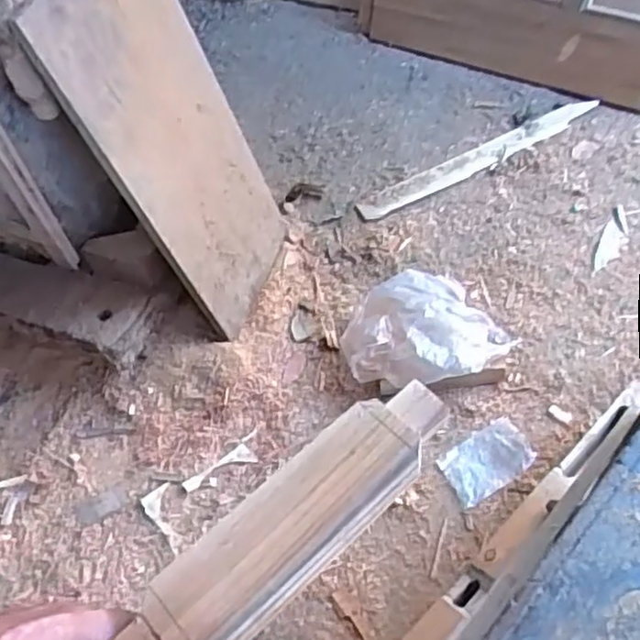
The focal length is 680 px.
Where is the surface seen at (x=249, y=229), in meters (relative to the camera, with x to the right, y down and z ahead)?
(-0.114, -0.146, 1.098)

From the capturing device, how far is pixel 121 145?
84.1 cm

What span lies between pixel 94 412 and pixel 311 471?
72.9cm

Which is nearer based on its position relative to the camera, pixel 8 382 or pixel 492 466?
pixel 492 466

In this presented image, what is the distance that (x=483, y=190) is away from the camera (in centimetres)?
122.5

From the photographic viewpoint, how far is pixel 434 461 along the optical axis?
3.053 feet

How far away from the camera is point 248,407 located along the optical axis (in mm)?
1003

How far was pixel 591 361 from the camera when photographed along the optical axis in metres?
1.006

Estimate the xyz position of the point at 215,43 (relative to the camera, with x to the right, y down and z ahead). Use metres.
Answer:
(-0.258, -0.680, 1.667)

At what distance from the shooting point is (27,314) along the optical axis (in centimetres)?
103.2

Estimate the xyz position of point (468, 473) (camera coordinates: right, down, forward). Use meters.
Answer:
(0.201, 0.208, 0.919)

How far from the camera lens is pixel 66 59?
74.4 centimetres

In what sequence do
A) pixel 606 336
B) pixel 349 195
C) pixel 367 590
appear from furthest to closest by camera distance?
pixel 349 195 > pixel 606 336 > pixel 367 590

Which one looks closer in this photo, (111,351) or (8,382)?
(111,351)

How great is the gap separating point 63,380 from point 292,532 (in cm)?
79.6

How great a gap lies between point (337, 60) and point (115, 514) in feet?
3.626

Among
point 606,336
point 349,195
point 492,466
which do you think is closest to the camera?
point 492,466

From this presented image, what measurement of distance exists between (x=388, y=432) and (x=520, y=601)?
0.372ft

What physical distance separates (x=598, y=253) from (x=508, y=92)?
44.2 centimetres

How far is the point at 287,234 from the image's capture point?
121.7cm

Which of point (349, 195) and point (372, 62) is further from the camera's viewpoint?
point (372, 62)

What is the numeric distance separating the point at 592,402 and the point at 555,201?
39.5 centimetres

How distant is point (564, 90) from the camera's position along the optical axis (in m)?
1.350
